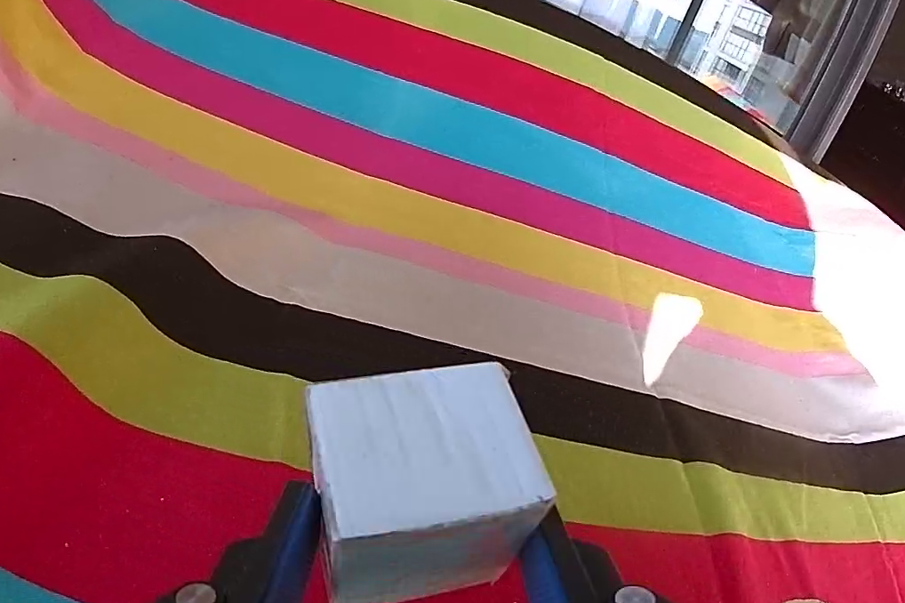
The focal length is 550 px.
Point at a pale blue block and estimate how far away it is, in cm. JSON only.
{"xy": [425, 484], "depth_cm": 9.0}
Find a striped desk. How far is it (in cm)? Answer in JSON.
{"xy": [56, 350], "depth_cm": 15.0}
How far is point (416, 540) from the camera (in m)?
0.09
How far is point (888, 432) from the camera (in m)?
0.30
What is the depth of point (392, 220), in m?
0.31
